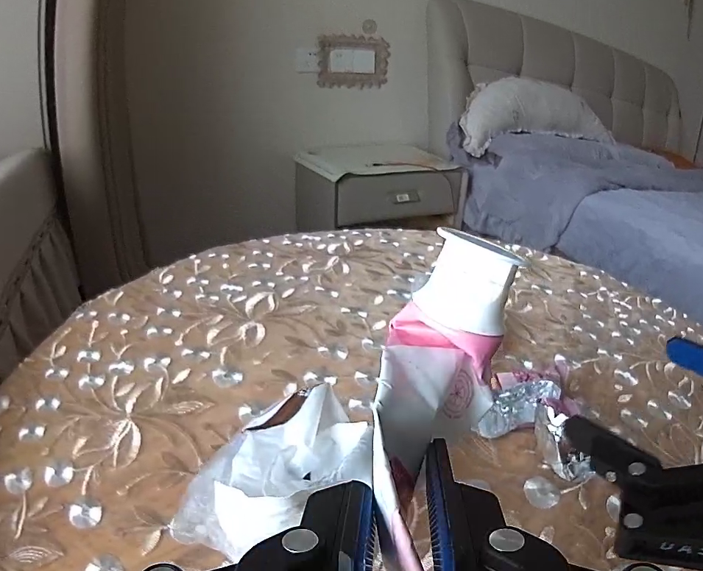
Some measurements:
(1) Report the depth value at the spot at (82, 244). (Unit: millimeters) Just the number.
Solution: 899
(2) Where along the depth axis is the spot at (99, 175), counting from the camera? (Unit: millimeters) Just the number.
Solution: 859
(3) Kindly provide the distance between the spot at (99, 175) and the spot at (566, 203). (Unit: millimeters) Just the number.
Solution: 1147
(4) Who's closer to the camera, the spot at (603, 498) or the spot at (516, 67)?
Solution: spot at (603, 498)
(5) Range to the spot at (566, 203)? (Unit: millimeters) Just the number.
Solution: 1118
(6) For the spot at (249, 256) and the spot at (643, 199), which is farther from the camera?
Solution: spot at (643, 199)
